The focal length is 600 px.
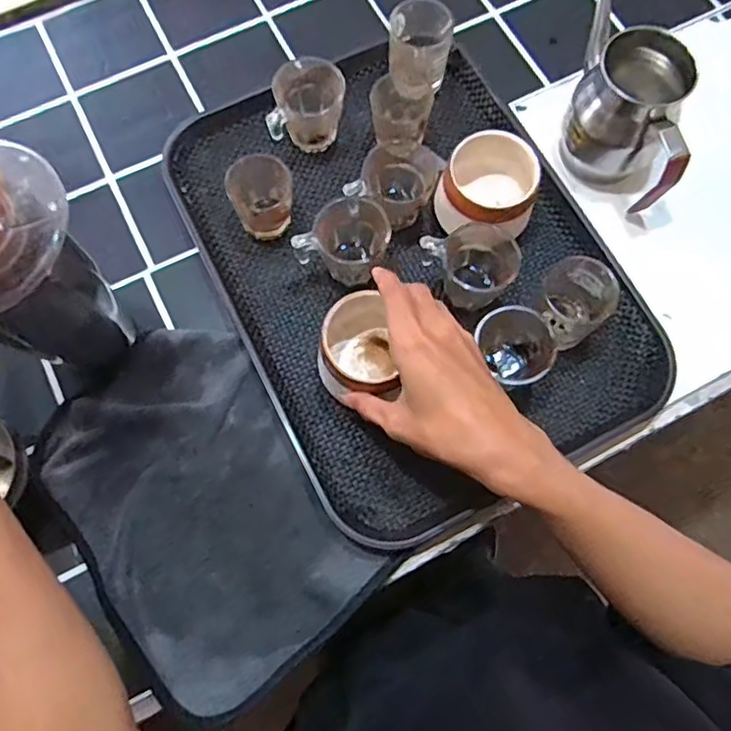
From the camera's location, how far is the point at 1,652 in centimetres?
29.6

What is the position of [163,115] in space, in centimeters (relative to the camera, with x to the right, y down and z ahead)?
(-18.5, -22.9, 55.5)

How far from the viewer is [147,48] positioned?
57.3cm

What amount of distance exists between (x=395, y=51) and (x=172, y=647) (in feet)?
1.649

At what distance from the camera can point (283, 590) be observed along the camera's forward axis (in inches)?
17.25

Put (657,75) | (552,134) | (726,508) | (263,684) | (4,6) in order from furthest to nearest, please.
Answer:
1. (4,6)
2. (726,508)
3. (552,134)
4. (657,75)
5. (263,684)

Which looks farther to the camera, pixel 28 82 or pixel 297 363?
pixel 28 82

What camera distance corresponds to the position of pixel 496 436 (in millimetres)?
351

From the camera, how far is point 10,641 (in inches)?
11.76

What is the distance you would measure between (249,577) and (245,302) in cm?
21.3

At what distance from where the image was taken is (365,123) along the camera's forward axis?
54.7 centimetres

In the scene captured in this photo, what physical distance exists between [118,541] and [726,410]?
143.9cm

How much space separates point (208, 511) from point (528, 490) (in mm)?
237

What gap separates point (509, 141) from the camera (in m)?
0.477

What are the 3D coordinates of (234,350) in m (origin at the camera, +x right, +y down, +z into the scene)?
(-0.103, -0.012, 0.476)

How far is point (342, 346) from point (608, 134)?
26.9cm

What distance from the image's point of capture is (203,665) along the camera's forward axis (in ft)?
1.385

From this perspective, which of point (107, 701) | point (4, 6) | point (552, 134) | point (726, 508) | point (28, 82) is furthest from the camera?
point (4, 6)

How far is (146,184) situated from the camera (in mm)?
543

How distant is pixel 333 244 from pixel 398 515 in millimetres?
222

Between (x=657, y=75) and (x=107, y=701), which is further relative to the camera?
(x=657, y=75)

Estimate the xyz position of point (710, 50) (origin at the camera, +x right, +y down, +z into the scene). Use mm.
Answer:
(372, -339, 652)
